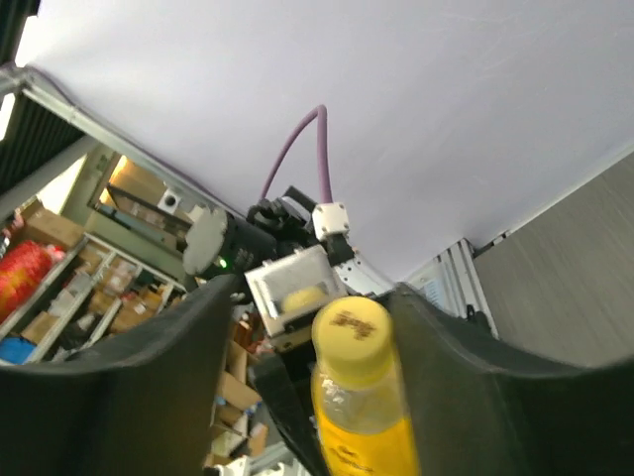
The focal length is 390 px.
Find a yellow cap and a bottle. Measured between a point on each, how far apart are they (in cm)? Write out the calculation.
Yellow cap: pixel (353, 326), depth ≈ 15.1 cm
Bottle: pixel (364, 425), depth ≈ 16.4 cm
Gap in the image plane ≈ 4.5 cm
Depth gap = 16.4 - 15.1 = 1.3 cm
Straight-line distance = √(gap in the image plane² + depth gap²) = √(4.5² + 1.3²) = 4.7 cm
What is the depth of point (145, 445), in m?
0.073
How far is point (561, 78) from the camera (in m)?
0.664
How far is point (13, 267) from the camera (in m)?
3.231
